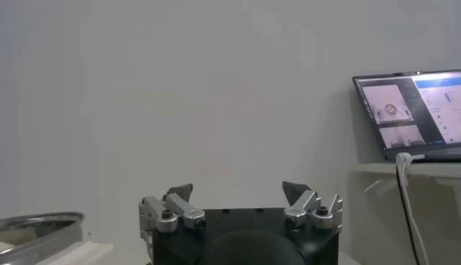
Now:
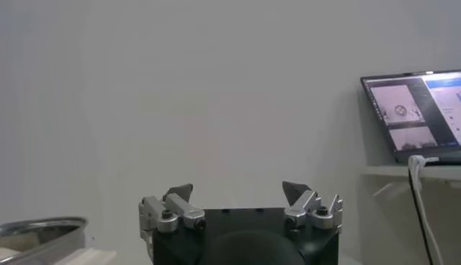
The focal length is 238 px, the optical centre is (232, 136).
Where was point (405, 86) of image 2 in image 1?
[395, 86]
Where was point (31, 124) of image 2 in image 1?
[26, 120]
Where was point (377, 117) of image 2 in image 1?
[368, 116]
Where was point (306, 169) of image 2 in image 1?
[299, 166]
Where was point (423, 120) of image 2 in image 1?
[412, 119]
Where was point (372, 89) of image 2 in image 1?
[364, 88]
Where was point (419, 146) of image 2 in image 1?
[408, 144]
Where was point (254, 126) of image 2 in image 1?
[248, 124]
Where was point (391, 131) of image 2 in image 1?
[381, 129]
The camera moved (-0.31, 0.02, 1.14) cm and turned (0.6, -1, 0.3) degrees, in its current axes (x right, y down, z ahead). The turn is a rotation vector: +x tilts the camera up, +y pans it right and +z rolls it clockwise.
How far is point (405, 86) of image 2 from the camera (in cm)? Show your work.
Same point in image 1: (395, 86)
Lens distortion: small
With the camera's turn undone = (395, 86) rotated by (-0.6, 1, -0.3) degrees = (401, 87)
Parallax in x = 401 - 405 = -4 px, too small to triangulate
Depth ≈ 66.1 cm
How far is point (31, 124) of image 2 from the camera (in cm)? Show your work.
Same point in image 1: (26, 120)
Lens distortion: small
With the camera's turn undone = (26, 120) rotated by (-0.6, 1, -0.3) degrees = (33, 124)
Parallax in x = 33 - 31 = 2 px, too small to triangulate
Depth ≈ 60.3 cm
